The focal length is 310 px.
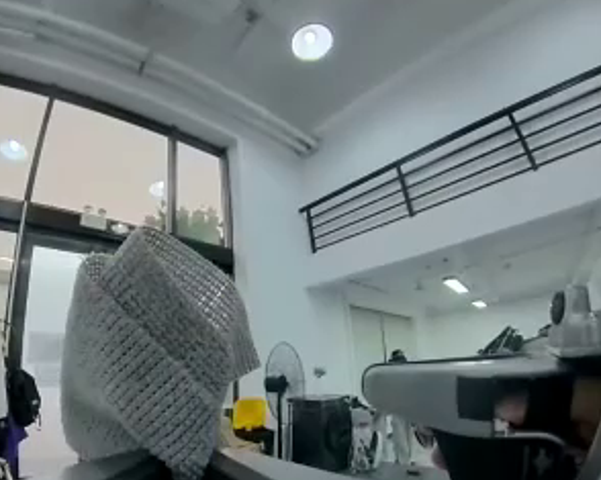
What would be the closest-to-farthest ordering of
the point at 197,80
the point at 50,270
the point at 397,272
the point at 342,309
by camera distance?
the point at 50,270, the point at 197,80, the point at 397,272, the point at 342,309

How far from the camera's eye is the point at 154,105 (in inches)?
142.32

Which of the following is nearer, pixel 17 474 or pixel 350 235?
pixel 17 474

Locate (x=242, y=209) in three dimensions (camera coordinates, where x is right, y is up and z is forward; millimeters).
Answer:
(-747, 416, 4121)

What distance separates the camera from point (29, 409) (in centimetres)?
143.7

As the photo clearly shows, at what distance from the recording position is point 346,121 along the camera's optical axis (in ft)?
16.55

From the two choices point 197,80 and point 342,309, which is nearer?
point 197,80

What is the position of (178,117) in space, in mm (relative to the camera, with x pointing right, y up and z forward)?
(-1524, 1715, 3931)

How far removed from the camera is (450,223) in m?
3.64

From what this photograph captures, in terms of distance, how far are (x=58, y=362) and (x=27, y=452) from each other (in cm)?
85.7

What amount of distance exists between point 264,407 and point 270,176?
129.96 inches

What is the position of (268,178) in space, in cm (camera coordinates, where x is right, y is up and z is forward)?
(-45.2, 93.2, 479.8)

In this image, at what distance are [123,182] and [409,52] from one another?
409.2cm

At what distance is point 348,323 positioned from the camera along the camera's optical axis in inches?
204.89

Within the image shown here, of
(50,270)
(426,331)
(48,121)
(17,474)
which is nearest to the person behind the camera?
(17,474)

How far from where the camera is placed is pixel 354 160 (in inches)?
187.57

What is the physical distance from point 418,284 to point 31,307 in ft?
18.05

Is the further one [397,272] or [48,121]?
[397,272]

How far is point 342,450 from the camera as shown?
304.0 centimetres

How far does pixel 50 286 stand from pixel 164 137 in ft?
8.46

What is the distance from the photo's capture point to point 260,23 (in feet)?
12.34

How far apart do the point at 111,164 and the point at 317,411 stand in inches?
142.32

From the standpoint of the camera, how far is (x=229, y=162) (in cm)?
457.1
